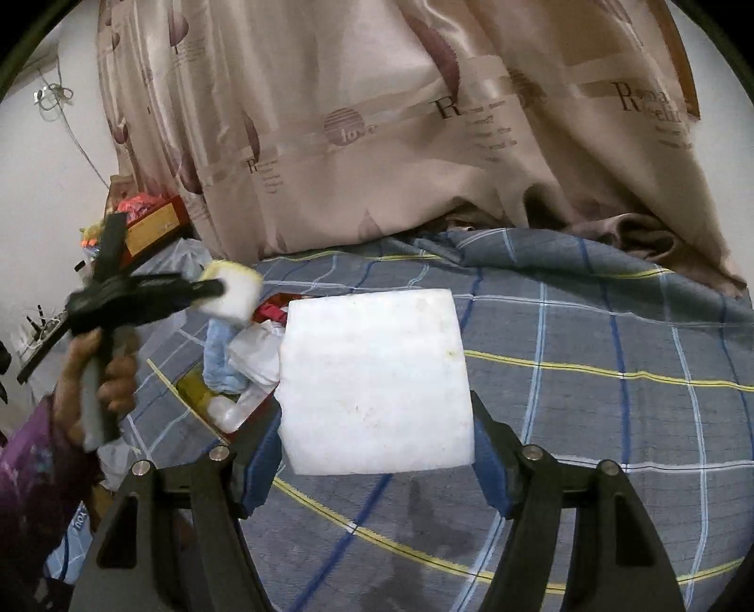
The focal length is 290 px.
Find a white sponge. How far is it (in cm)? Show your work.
Pixel: (374, 382)
Endpoints: (274, 393), (467, 375)
Size in pixels = √((467 - 274)² + (393 - 375)²) = 194 px
True size ≈ 7.1 cm
Distance = focal length · true size / size in pixels = 290 · 7.1 / 194 = 10.6 cm
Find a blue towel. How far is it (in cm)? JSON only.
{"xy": [221, 358], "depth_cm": 35.0}
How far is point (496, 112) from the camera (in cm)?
24.3
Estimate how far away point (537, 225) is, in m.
0.374
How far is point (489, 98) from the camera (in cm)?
23.7
